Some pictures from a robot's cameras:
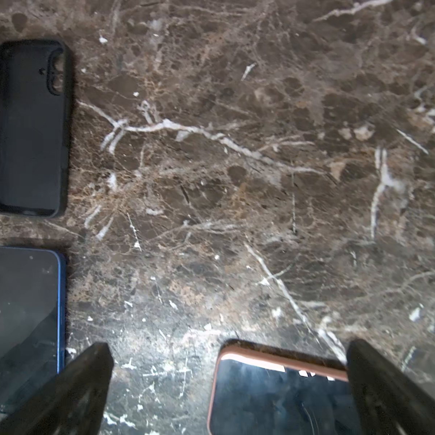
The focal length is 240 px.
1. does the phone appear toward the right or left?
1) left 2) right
1) left
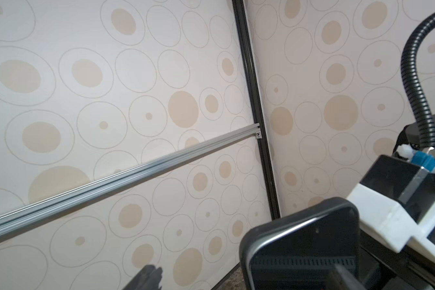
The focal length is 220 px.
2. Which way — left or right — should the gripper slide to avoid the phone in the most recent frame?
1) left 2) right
1) left
